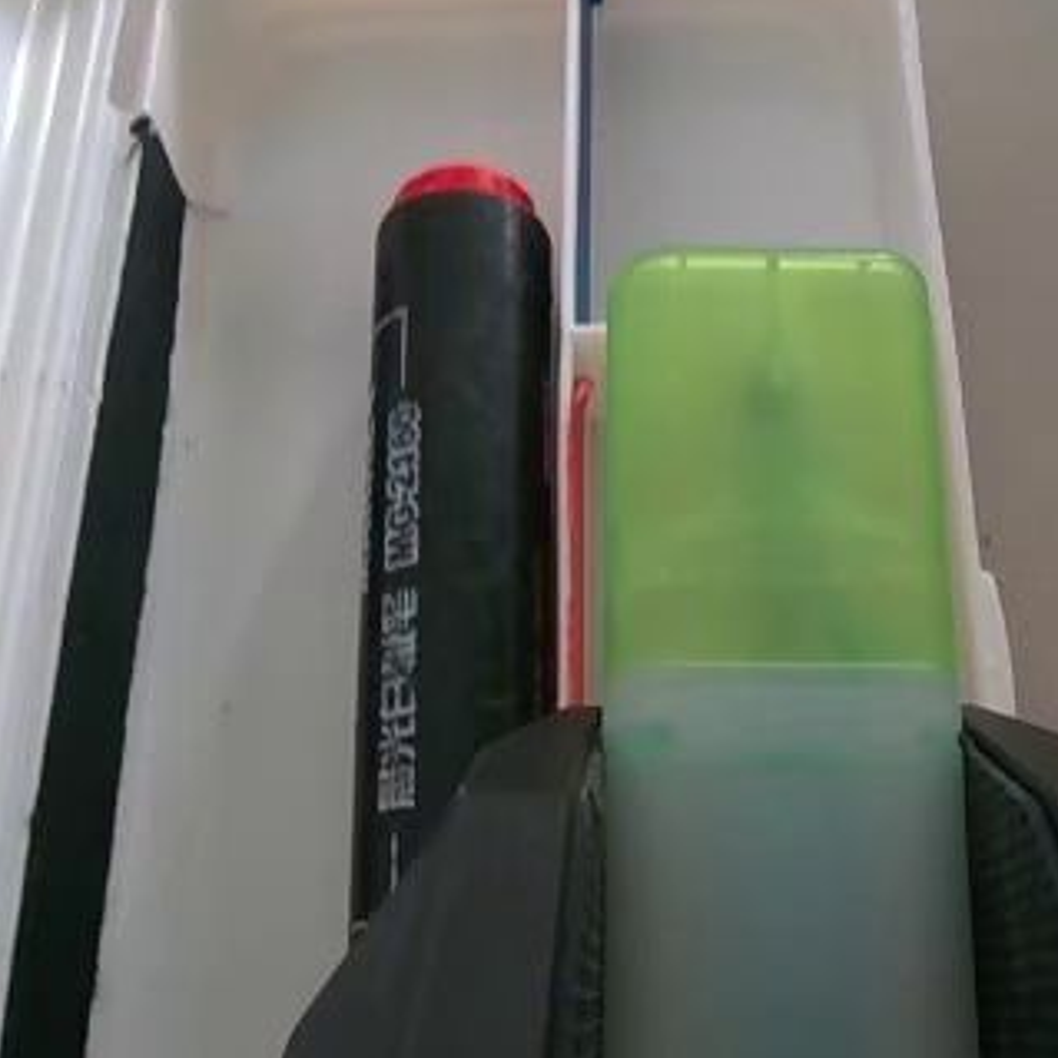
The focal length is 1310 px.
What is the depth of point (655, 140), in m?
0.141
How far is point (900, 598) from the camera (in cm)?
9.3
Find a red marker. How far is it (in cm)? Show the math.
Pixel: (449, 515)
Edges: (370, 543), (556, 550)
Apparent size = sqrt((556 - 370)**2 + (550 - 543)**2) = 186 px
Real size ~ 1.6 cm
Distance = focal length * real size / apparent size = 1310 * 1.6 / 186 = 11.3 cm
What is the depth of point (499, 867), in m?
0.072
